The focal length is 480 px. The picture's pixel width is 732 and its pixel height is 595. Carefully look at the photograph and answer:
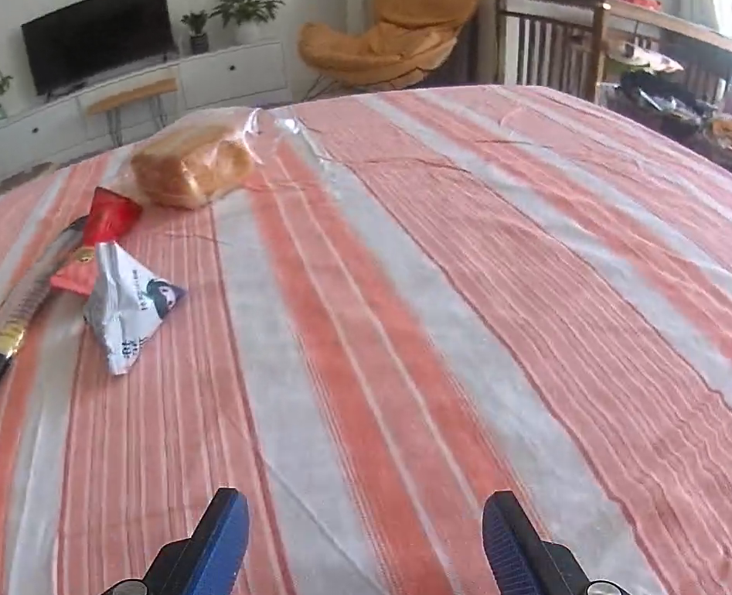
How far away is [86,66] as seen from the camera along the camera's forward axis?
2.208 m

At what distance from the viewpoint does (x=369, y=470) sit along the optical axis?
154 mm

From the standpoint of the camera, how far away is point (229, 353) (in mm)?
204

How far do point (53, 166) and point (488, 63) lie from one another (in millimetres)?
2391

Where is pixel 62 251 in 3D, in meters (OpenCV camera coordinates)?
(-0.204, -0.039, 0.276)

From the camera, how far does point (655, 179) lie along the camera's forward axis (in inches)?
14.50

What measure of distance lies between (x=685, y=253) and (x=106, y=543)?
1.164ft

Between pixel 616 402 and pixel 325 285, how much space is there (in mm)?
150

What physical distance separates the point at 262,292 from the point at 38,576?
169mm

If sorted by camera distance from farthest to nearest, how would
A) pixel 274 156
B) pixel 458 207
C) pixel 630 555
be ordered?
pixel 274 156, pixel 458 207, pixel 630 555

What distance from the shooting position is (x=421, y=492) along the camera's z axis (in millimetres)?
146

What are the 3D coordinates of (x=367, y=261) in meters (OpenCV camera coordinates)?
(0.001, -0.020, 0.258)

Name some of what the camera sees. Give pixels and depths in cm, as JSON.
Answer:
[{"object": "striped tablecloth", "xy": [444, 328], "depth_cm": 21.1}]

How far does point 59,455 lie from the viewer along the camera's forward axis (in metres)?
0.160

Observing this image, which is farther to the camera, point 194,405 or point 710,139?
point 710,139

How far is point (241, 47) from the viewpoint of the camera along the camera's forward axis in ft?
7.839

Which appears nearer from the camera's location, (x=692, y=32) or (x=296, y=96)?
(x=692, y=32)

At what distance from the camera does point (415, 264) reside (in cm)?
25.5
